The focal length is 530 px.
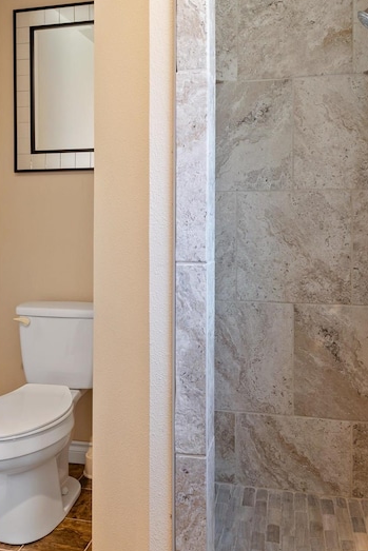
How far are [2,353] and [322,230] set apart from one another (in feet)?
5.59

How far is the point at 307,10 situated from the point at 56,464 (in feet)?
6.75

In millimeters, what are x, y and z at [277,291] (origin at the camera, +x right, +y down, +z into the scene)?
(383, 58, 2200)

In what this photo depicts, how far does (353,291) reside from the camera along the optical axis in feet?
7.01

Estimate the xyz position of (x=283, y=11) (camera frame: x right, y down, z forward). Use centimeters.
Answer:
(40, -107, 206)

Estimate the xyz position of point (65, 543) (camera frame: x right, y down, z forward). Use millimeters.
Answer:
(-432, 967, 2020)

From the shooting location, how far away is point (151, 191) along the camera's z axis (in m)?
1.30

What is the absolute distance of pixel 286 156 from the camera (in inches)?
84.1

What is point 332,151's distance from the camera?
2093 millimetres

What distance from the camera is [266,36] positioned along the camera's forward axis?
2.09 m

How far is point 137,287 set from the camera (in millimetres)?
1378

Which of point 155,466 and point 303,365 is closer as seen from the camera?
point 155,466

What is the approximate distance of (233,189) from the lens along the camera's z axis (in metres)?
2.19

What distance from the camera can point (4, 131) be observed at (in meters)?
2.63

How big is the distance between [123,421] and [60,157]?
59.5 inches

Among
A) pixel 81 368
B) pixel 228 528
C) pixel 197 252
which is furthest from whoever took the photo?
pixel 81 368

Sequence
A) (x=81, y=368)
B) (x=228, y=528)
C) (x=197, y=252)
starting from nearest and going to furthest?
1. (x=197, y=252)
2. (x=228, y=528)
3. (x=81, y=368)

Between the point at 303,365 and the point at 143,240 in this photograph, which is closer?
the point at 143,240

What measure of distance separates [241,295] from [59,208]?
3.34 feet

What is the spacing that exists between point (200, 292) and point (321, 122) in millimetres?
1152

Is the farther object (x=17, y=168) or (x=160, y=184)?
(x=17, y=168)

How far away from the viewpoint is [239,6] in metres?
2.10

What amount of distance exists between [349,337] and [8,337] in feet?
5.42
